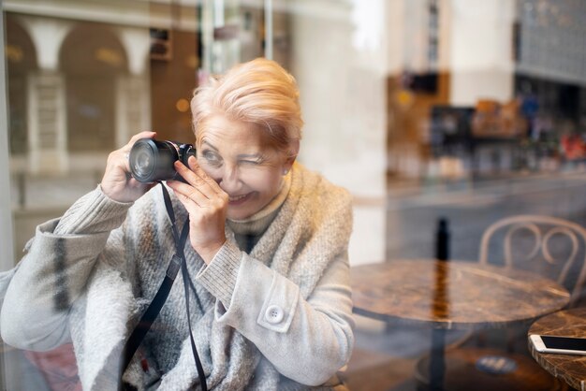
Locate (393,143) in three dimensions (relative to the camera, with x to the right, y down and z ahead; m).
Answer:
(1.24, -0.64, 6.96)

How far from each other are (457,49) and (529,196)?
113 inches

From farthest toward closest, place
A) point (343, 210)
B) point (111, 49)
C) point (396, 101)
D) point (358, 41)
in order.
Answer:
1. point (396, 101)
2. point (358, 41)
3. point (111, 49)
4. point (343, 210)

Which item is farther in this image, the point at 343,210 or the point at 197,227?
the point at 343,210

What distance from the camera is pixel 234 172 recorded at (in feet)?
3.03

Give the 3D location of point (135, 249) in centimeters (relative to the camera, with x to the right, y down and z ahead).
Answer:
(-28, 9, 99)

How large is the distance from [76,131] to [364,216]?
3.81 metres

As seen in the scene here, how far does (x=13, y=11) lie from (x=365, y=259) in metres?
2.06

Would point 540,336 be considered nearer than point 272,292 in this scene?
No

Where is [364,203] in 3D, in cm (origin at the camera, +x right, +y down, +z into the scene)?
(70, 8, 552)

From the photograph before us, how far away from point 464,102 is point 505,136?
138cm

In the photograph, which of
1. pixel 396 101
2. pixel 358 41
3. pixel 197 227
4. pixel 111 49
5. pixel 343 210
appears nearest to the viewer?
pixel 197 227

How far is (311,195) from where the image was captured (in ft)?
3.59

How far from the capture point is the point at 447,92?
6352mm

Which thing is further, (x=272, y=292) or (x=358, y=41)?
(x=358, y=41)

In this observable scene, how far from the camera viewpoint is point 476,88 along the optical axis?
18.6 ft

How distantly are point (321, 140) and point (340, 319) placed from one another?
3217 mm

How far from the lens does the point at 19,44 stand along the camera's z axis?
3.84 feet

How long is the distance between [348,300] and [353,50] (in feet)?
12.6

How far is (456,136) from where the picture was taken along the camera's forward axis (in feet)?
18.6

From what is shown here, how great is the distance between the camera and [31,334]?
3.12 feet

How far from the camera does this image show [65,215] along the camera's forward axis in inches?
36.5

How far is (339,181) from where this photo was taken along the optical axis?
15.4ft
